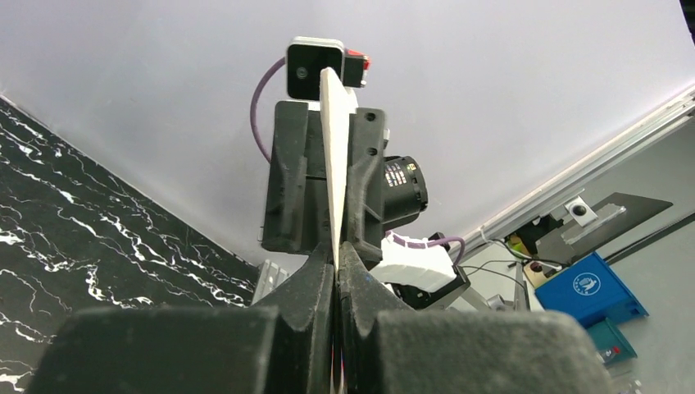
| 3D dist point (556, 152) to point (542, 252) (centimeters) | 22.1 |
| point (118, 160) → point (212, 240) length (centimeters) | 26.0 |
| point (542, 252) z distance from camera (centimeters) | 78.0 |
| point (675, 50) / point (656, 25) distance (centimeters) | 6.5 |
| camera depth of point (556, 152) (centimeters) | 72.4 |
